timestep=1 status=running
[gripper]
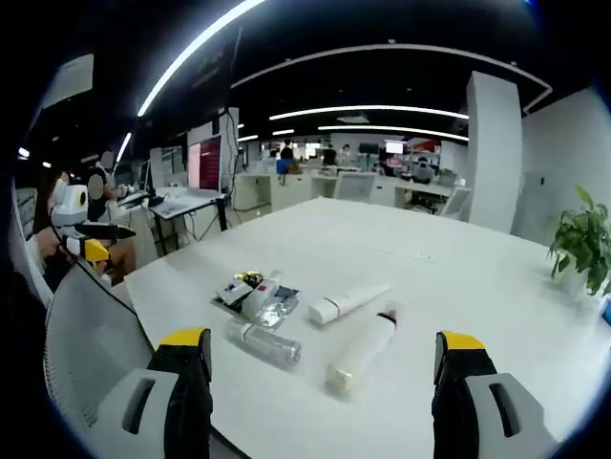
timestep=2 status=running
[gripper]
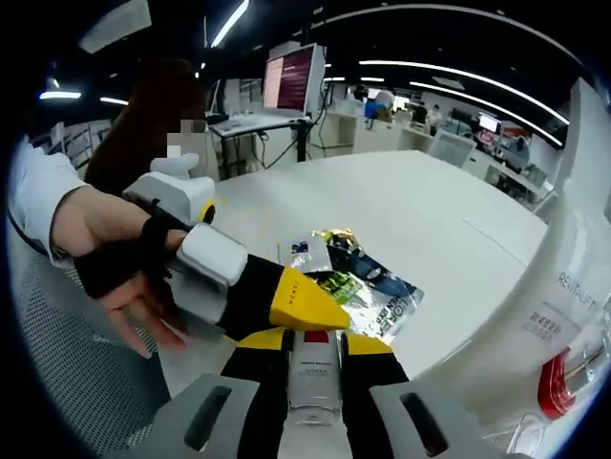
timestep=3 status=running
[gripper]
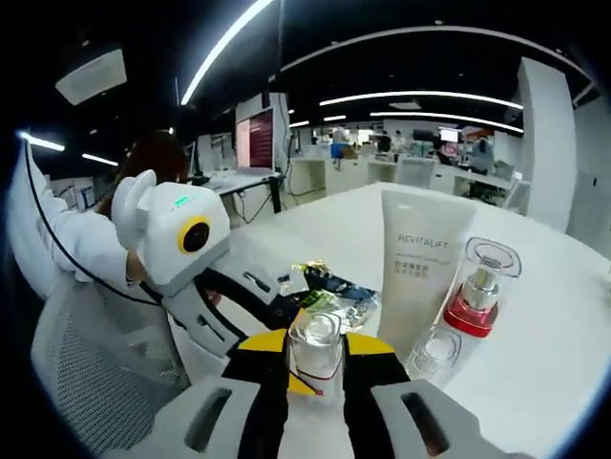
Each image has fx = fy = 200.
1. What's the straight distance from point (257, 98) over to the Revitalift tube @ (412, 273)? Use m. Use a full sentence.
A straight line from point (257, 98) to the Revitalift tube @ (412, 273) would be 4.92 m long.
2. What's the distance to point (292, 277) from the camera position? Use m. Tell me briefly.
Point (292, 277) sits 0.34 m from the camera.
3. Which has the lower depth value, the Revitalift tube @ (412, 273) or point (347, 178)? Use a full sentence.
The Revitalift tube @ (412, 273) and point (347, 178) differ in depth, and the closer of them is the Revitalift tube @ (412, 273).
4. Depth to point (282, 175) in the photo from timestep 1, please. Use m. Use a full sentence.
Measured from the camera, point (282, 175) in the photo from timestep 1 is 3.05 m away.
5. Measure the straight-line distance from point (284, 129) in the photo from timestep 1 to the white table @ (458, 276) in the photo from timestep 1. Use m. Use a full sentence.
The real-world distance between point (284, 129) in the photo from timestep 1 and the white table @ (458, 276) in the photo from timestep 1 is approximately 6.01 m.
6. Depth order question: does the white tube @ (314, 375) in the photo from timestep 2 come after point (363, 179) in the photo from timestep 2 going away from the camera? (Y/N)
N
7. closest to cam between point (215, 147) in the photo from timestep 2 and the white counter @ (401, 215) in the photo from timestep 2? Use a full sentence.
When point (215, 147) in the photo from timestep 2 and the white counter @ (401, 215) in the photo from timestep 2 are compared by distance to the camera, the closer is the white counter @ (401, 215) in the photo from timestep 2.
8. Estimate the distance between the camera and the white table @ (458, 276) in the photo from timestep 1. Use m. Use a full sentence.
Looking through the camera, the white table @ (458, 276) in the photo from timestep 1 is about 0.43 m away.
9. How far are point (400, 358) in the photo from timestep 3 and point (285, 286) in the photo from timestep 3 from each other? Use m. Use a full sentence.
The distance from point (400, 358) in the photo from timestep 3 to point (285, 286) in the photo from timestep 3 is 0.22 m.
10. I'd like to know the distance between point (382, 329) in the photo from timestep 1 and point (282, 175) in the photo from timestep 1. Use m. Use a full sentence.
Point (382, 329) in the photo from timestep 1 and point (282, 175) in the photo from timestep 1 are 3.08 m apart.
